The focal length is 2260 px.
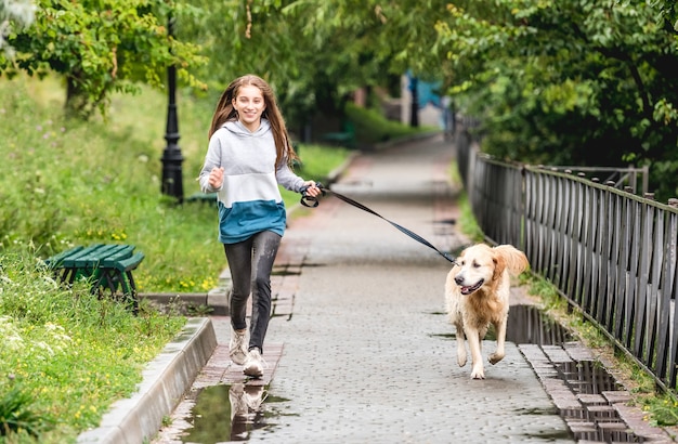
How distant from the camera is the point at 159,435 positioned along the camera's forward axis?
12361mm

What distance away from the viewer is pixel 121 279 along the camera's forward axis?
17.6 metres

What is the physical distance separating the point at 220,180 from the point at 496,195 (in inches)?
646

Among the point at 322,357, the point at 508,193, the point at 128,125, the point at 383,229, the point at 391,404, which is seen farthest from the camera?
the point at 128,125

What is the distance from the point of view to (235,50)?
32.1 meters

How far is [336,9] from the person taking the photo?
3150cm

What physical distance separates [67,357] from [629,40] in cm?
1294

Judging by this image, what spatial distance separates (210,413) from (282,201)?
2.57 metres

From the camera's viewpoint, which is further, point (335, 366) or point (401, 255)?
point (401, 255)

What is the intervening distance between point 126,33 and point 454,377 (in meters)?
9.57

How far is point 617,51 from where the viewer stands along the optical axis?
26.2 m

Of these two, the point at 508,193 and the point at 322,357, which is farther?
the point at 508,193

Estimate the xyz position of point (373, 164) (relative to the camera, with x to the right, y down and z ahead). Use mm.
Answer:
(1138, -1933, 75286)

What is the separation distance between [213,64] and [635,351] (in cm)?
2045

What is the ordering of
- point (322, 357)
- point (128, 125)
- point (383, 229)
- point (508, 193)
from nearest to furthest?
point (322, 357) → point (508, 193) → point (383, 229) → point (128, 125)

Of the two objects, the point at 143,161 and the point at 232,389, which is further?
the point at 143,161

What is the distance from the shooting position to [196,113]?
59.8 meters

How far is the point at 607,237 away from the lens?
17723 millimetres

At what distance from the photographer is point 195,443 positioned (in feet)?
39.6

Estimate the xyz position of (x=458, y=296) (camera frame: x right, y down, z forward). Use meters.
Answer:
(0.85, 0.53, 16.01)

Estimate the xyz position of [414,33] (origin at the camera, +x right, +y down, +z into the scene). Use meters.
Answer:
(1.02, -2.56, 30.58)

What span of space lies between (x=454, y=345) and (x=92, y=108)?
21638mm

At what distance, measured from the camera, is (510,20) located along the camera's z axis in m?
29.5
